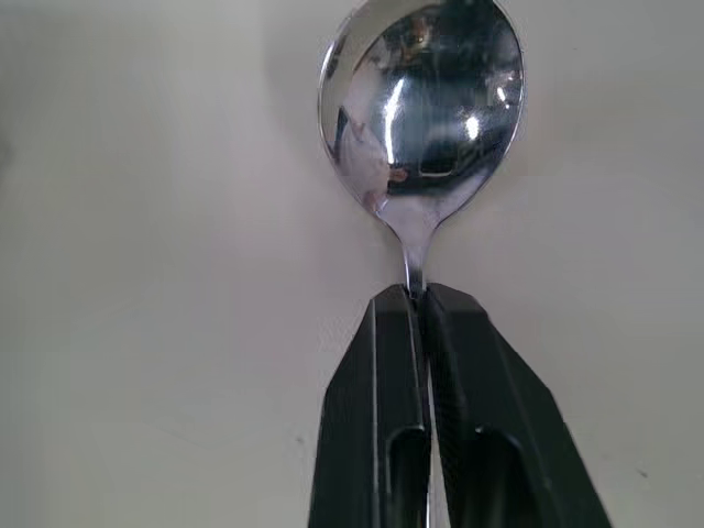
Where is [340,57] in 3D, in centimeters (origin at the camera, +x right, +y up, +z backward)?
(-0.1, 4.6, -9.7)

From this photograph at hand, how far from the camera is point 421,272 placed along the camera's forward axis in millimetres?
104

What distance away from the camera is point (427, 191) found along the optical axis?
0.098 metres

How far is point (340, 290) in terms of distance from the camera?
110 mm

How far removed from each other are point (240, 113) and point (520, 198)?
0.247ft

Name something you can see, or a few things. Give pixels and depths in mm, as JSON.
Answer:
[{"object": "metal spoon", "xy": [424, 110], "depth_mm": 96}]

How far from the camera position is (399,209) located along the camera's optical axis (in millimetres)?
100

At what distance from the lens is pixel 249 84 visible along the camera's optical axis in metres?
0.115

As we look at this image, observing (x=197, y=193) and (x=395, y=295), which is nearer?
(x=395, y=295)

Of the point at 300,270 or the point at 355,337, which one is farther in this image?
the point at 300,270

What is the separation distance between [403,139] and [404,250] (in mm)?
25

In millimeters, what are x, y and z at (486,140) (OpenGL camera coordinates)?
(31, 28, -97)

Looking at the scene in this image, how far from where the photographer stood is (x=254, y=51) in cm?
11.5

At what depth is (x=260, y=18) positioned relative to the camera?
115mm

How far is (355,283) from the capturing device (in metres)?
0.109

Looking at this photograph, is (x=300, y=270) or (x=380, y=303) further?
(x=300, y=270)
